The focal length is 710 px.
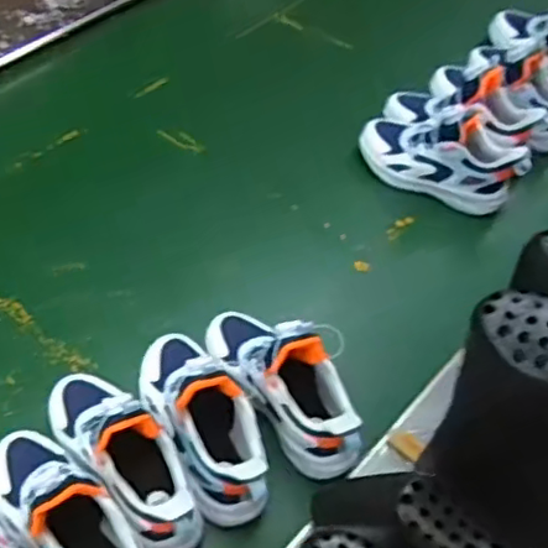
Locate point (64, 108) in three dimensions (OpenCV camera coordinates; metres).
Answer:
(-0.337, -0.267, 1.129)

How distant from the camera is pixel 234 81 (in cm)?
112.9

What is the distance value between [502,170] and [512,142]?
0.174 ft

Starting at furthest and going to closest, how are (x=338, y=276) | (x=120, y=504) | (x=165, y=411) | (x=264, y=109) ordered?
(x=264, y=109) → (x=338, y=276) → (x=165, y=411) → (x=120, y=504)

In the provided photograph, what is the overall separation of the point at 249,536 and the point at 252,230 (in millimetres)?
542

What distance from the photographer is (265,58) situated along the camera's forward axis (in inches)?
43.98

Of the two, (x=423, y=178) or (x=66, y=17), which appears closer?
(x=423, y=178)

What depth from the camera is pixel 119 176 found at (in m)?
1.158

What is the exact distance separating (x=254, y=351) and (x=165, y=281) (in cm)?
32.8

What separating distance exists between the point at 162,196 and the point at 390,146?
0.375m

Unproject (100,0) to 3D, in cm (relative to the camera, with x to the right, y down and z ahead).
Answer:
(-29.3, -46.0, 119.7)

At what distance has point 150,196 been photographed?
1.164 meters

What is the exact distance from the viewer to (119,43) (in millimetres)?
1136

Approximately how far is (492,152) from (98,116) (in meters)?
0.603

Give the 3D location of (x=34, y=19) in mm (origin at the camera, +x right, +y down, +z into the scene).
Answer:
(-386, -409, 1129)

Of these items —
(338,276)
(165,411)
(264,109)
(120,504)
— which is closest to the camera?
(120,504)

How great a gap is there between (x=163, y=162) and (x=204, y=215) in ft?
0.361

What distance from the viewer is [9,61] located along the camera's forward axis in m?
1.087

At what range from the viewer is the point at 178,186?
3.812 feet

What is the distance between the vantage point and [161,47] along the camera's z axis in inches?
44.99

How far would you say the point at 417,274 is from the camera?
1.016 meters

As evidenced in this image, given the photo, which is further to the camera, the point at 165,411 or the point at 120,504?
the point at 165,411

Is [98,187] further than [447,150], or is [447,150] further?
[98,187]
